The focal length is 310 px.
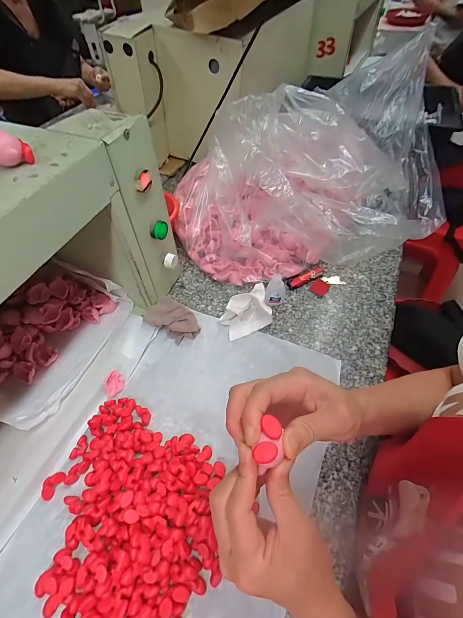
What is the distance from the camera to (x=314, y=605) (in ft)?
0.701

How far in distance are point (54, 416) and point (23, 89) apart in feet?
3.709

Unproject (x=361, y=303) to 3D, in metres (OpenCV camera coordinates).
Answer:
(0.231, -0.010, 0.550)

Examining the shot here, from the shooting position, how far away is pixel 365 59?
1.435 m

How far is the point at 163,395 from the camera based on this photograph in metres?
0.451

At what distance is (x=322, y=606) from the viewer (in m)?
0.215

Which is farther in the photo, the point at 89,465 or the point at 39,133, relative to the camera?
the point at 89,465

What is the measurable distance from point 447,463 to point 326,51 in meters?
1.254

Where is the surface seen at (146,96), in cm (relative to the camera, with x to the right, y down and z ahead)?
(-19.7, -49.0, 71.2)

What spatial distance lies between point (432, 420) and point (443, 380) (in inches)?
4.41

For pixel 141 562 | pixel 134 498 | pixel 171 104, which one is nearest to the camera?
pixel 141 562

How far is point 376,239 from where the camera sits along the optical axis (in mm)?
535

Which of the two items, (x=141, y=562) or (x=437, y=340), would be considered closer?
(x=141, y=562)

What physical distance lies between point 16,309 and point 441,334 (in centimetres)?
83.5

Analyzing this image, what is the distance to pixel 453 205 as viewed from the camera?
3.294 ft

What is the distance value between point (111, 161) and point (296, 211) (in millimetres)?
289

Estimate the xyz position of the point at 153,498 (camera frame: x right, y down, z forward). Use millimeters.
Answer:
(-88, 214, 348)

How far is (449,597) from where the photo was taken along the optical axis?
188 millimetres

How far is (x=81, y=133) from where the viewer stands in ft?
1.128

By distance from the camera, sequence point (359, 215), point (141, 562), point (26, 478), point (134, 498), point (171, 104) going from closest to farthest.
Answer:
1. point (141, 562)
2. point (134, 498)
3. point (26, 478)
4. point (359, 215)
5. point (171, 104)

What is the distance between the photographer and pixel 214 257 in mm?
588

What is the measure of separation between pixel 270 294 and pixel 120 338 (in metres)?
0.260

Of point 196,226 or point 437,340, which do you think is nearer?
point 196,226
